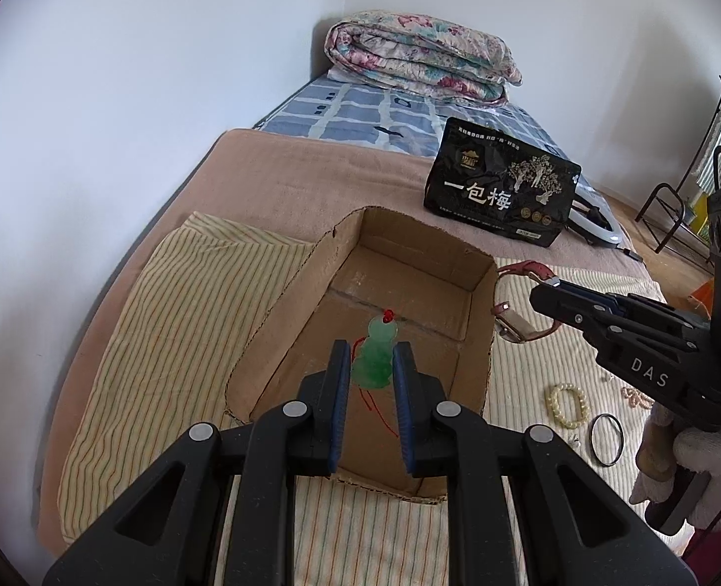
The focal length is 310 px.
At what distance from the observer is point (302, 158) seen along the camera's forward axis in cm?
49.9

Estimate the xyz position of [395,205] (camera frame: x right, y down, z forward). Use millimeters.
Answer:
(53, -134, 453)

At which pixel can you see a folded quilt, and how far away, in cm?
[418,58], 84.7 cm

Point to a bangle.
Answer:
(607, 440)

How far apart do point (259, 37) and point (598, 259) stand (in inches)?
33.46

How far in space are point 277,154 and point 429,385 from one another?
515 mm

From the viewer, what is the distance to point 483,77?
849 millimetres

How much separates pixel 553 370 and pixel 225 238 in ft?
1.407

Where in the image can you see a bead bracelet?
[568,404]

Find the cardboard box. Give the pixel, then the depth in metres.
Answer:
(318,324), 0.300 metres

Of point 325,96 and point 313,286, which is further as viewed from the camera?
point 325,96

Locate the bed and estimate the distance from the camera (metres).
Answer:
[318,168], 0.485 metres

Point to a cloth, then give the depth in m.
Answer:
[169,332], 0.266 m

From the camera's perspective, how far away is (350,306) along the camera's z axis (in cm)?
31.7

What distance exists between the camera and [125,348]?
245 millimetres

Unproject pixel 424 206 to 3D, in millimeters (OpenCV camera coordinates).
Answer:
(100, -134, 459)

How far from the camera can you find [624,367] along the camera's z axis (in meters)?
0.091

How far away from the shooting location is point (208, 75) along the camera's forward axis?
0.373 metres

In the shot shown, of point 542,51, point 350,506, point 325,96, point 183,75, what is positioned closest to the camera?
point 350,506

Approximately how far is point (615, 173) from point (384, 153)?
1953 mm

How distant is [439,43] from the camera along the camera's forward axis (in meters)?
0.764

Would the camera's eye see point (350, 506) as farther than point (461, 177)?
No

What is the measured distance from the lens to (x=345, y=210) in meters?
0.427
